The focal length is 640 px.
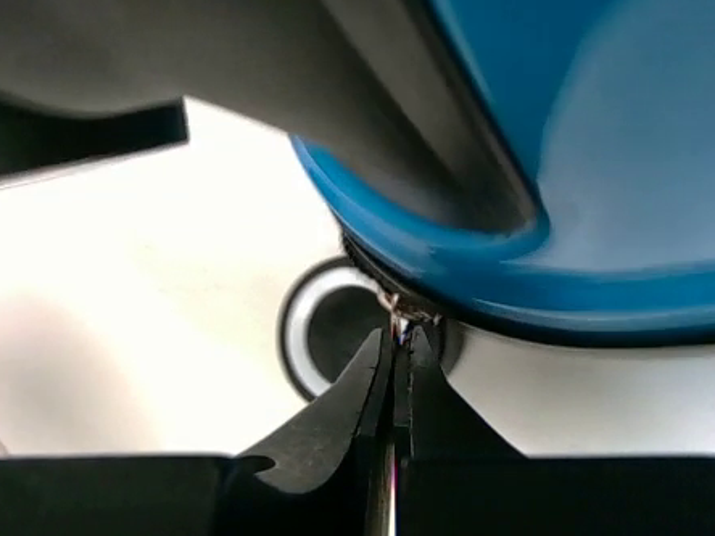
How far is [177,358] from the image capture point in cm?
29.7

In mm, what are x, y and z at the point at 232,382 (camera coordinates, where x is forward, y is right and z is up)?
(281, -53, -49)

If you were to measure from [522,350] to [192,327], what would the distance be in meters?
0.151

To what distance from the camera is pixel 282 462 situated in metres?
0.075

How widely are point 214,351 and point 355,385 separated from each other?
194mm

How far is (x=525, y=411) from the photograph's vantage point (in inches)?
8.79

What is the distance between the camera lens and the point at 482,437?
0.271 ft

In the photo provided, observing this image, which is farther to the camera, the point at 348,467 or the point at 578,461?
the point at 348,467

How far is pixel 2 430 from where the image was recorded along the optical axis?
335mm

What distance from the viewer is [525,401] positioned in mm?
224

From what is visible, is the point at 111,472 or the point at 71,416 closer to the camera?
the point at 111,472

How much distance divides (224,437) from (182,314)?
0.200 ft

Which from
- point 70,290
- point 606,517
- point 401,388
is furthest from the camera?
point 70,290

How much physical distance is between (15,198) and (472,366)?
28.2 centimetres

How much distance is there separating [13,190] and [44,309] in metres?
0.080

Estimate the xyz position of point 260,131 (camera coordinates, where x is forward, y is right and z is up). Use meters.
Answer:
(0.307, -0.046, 0.065)

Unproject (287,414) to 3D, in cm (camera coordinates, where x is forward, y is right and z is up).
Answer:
(26.5, -2.8, -6.0)

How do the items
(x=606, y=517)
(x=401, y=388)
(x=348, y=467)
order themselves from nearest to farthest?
1. (x=606, y=517)
2. (x=348, y=467)
3. (x=401, y=388)

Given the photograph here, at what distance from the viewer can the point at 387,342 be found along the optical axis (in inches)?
5.22

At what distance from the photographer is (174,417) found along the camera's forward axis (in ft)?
0.952

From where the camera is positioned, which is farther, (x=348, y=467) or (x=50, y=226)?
(x=50, y=226)

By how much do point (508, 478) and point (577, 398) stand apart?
0.199 m

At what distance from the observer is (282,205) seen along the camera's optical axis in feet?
0.954
